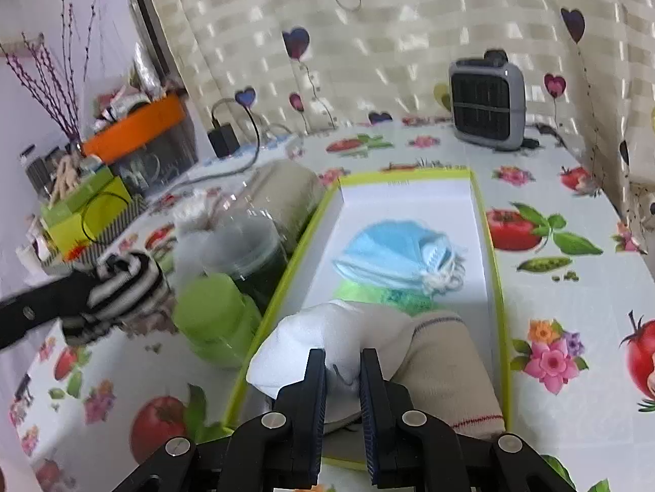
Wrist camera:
**Question:** Would pushing the blue face mask away from the green-lidded jar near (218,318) send it rightward in this image?
**Answer:** yes

**Question:** If the blue face mask were nudged slightly to the left from the camera's view, would the blue face mask and the green-lidded jar end up further apart or closer together?
**Answer:** closer together

